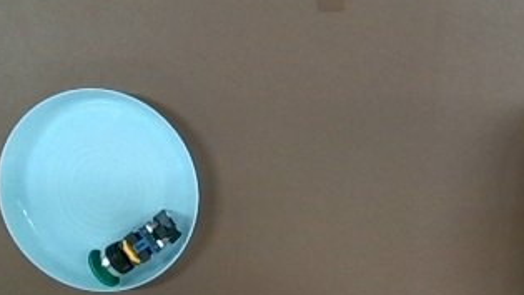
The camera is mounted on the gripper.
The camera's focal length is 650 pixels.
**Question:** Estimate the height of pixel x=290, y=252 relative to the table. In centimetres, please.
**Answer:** Approximately 0.0 centimetres.

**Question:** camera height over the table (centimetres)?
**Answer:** Approximately 58.0 centimetres.

